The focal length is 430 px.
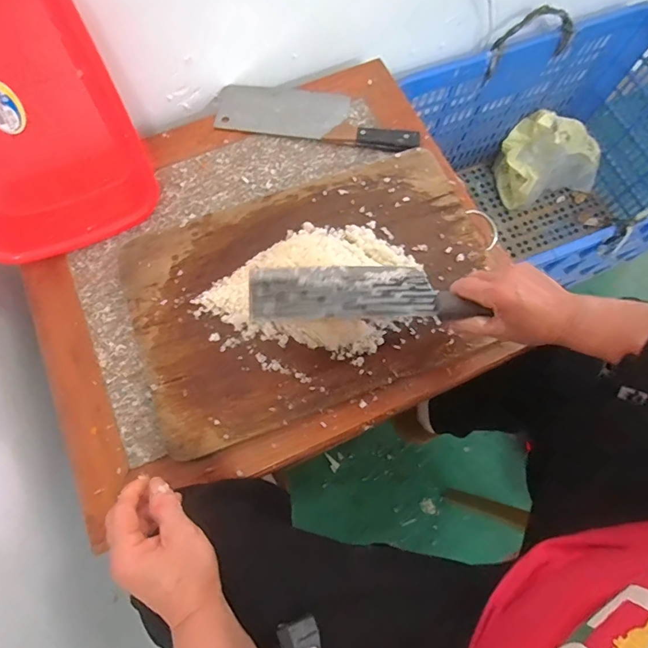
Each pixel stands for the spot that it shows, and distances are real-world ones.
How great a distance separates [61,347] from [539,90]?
109.8cm

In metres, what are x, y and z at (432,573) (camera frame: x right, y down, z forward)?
(0.111, 0.254, 0.445)

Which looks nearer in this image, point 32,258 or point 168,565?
point 168,565

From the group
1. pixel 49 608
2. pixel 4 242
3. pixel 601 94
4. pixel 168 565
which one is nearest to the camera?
pixel 168 565

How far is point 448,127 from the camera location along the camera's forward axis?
3.187ft

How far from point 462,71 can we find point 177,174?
0.57 meters

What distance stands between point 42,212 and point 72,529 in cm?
40.2

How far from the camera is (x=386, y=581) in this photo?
17.41 inches

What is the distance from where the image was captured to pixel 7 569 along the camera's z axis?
428 mm

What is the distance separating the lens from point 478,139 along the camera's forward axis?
1.05 metres

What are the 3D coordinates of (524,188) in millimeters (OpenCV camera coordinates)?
(471, -319, 1030)

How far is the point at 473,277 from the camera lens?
422 mm

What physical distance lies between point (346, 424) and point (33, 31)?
22.29 inches

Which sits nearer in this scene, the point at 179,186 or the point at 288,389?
the point at 288,389

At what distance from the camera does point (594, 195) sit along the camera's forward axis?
44.91 inches

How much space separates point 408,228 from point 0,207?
513mm

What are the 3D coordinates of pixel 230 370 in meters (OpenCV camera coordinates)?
(-0.108, 0.054, 0.496)

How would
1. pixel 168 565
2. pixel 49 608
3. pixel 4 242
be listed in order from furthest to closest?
pixel 4 242
pixel 49 608
pixel 168 565

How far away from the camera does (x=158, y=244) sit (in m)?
0.54

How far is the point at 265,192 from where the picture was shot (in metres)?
0.61

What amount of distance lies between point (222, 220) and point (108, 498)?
352mm

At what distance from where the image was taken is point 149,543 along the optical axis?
0.32 meters
